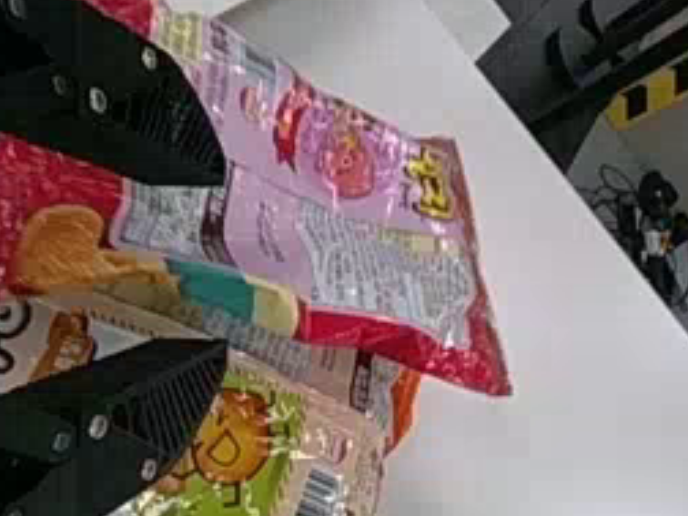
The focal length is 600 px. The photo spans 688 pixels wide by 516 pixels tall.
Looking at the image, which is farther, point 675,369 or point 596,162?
point 596,162

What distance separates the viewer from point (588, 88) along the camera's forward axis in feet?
4.25

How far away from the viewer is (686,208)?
209.4cm

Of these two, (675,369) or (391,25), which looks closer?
(391,25)

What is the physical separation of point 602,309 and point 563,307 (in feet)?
0.18

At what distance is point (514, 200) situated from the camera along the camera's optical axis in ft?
1.58

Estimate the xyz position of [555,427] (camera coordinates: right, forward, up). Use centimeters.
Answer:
(15.8, 42.5, -12.6)

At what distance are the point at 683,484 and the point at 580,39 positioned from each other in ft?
6.32

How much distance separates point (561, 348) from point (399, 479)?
182mm

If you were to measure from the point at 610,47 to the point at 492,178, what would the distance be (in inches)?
71.09

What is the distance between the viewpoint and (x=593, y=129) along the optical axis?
6.593 ft

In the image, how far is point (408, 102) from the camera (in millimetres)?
445

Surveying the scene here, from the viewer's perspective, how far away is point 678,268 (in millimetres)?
1928

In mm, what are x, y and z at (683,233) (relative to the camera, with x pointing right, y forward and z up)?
(1227, 2004, 90)

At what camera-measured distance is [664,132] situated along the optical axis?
2.00 metres

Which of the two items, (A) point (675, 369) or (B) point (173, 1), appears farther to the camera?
(A) point (675, 369)

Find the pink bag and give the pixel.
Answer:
(378, 263)

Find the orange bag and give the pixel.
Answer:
(255,481)

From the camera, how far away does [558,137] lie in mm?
1865
